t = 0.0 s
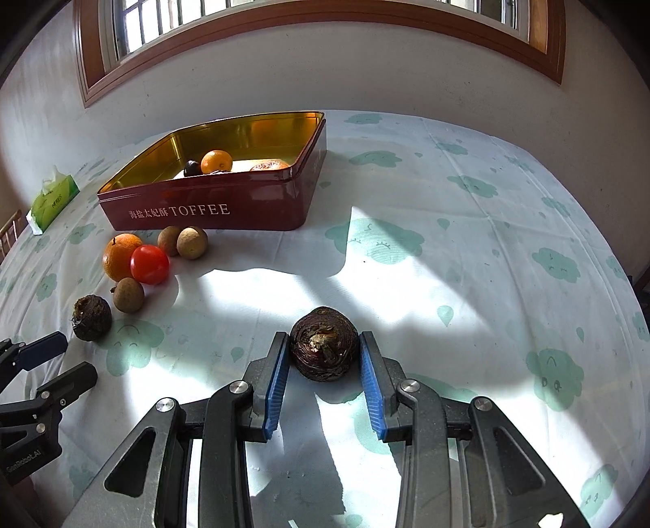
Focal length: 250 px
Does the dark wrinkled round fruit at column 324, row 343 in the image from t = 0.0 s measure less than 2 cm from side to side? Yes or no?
No
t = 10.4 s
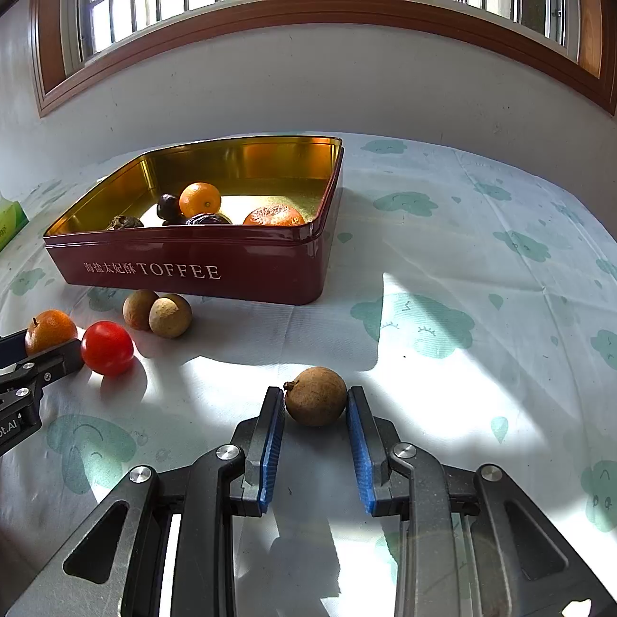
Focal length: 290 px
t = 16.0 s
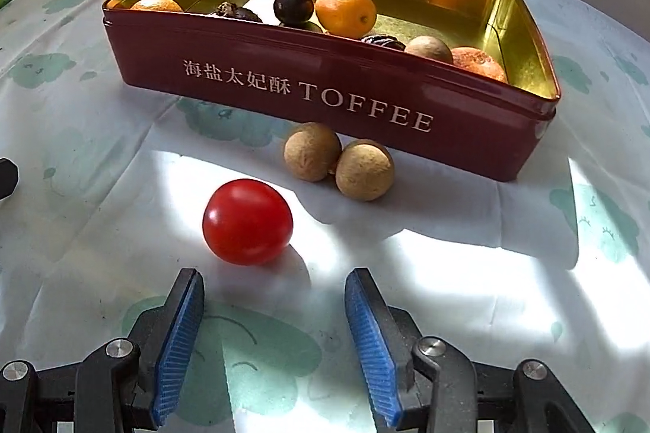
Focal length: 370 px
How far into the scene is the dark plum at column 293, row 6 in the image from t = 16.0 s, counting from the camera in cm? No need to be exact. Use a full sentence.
The camera sees the dark plum at column 293, row 6 in the image from t = 16.0 s at a depth of 22 cm.
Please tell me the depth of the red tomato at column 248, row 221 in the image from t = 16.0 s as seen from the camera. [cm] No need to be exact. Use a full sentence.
The range from the camera to the red tomato at column 248, row 221 in the image from t = 16.0 s is 12 cm.
